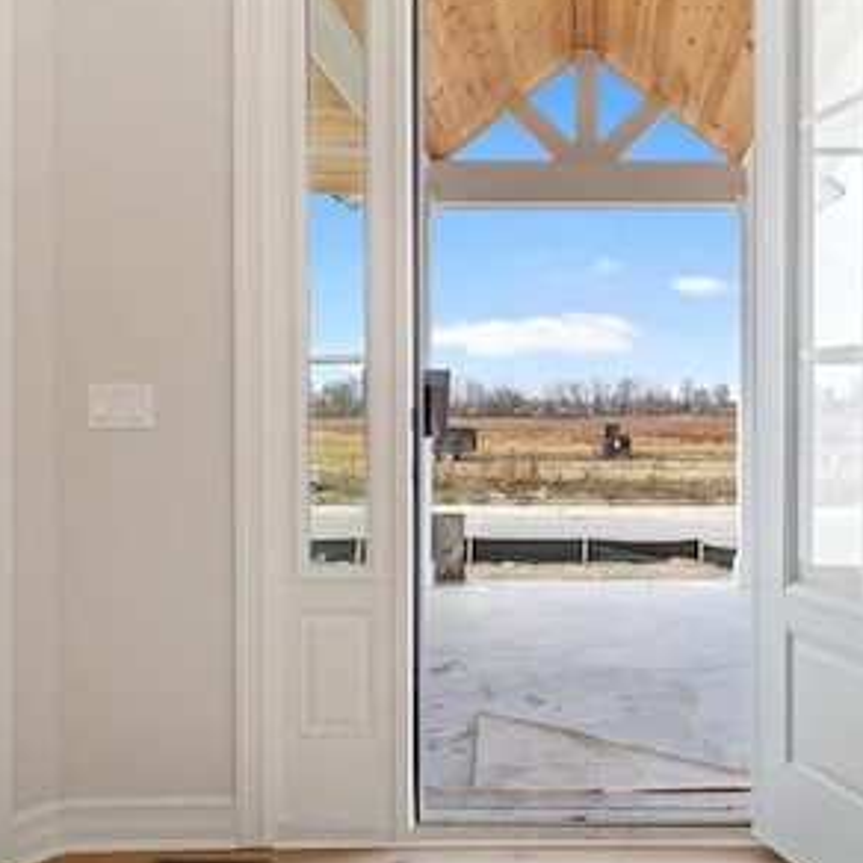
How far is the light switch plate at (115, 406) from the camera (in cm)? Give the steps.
Edges: (86, 407), (154, 406)
True span ≈ 16.7 cm
Span in the image = √((154 - 86)² + (407 - 406)²) = 68 px
Focal length ≈ 1080 px
Depth = focal length · true span / span in the image = 1080 · 16.7 / 68 = 265.2 cm
